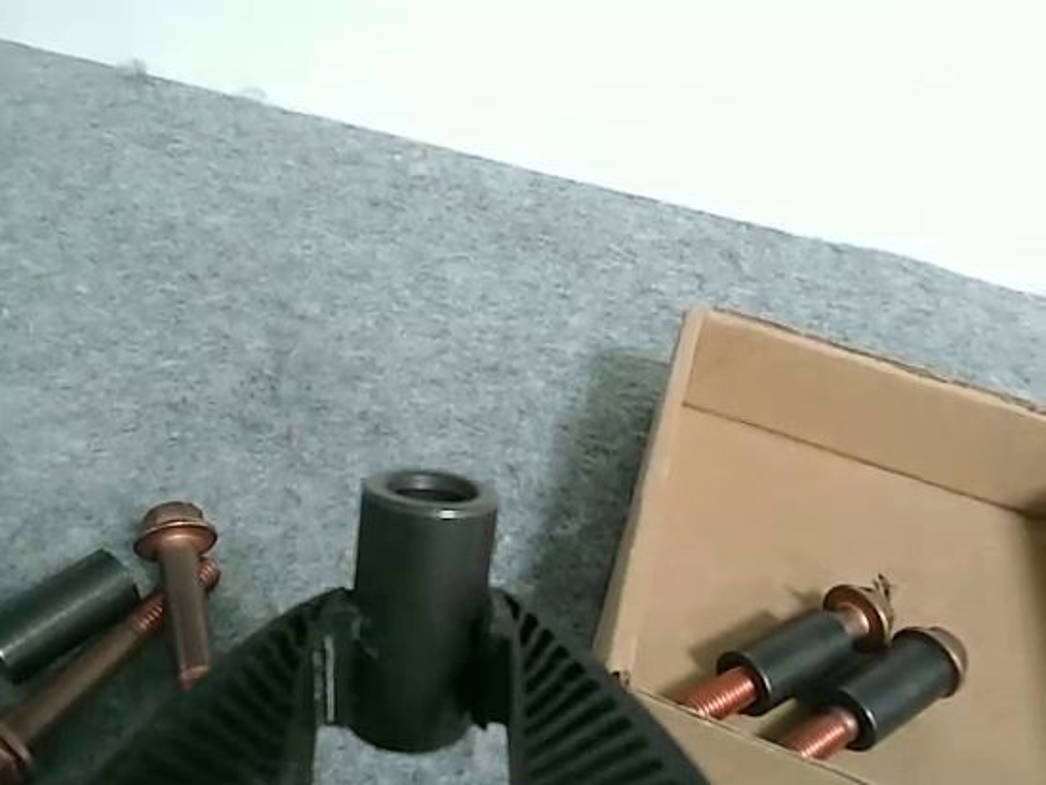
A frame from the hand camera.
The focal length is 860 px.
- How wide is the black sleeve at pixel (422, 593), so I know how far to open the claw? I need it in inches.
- approximately 0.7 inches
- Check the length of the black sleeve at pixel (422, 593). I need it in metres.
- approximately 0.041 metres
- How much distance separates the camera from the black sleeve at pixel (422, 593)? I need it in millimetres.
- approximately 117 millimetres
